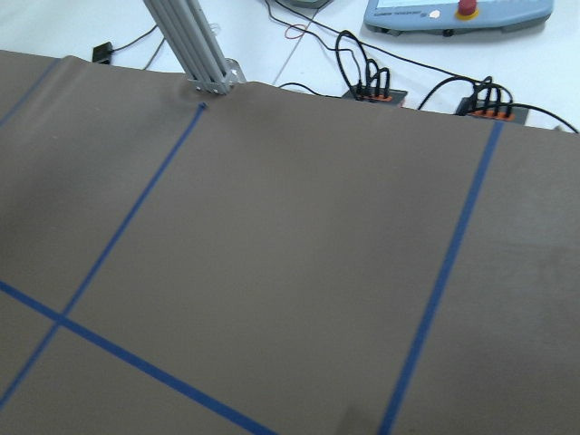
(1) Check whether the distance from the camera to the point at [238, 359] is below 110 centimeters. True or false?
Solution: True.
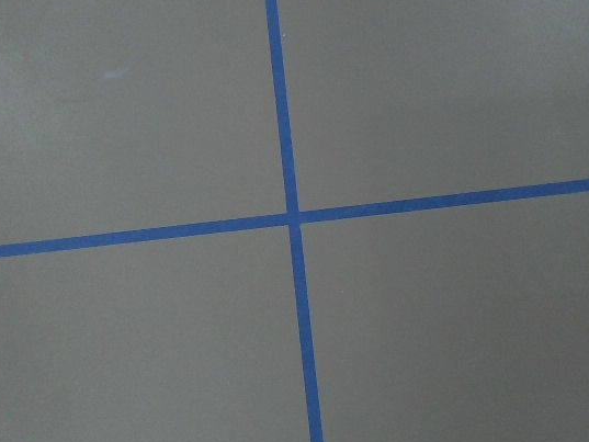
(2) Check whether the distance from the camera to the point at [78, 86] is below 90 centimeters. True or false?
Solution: True.
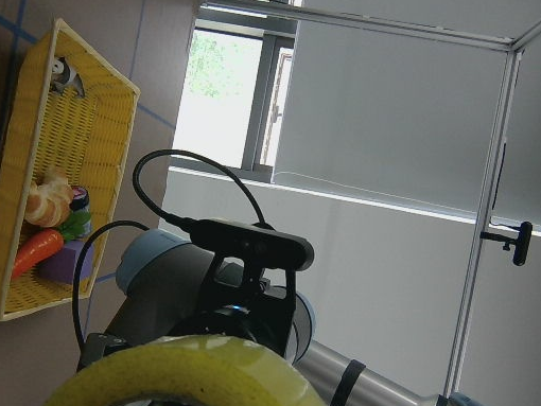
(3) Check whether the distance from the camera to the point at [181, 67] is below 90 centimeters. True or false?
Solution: False.
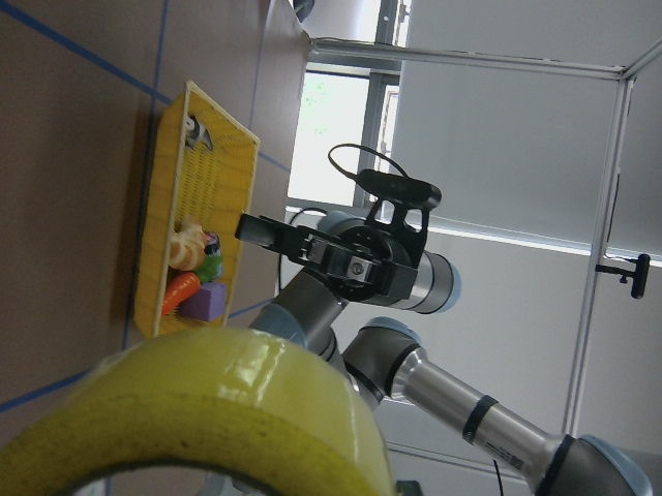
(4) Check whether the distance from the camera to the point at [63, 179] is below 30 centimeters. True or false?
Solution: False.
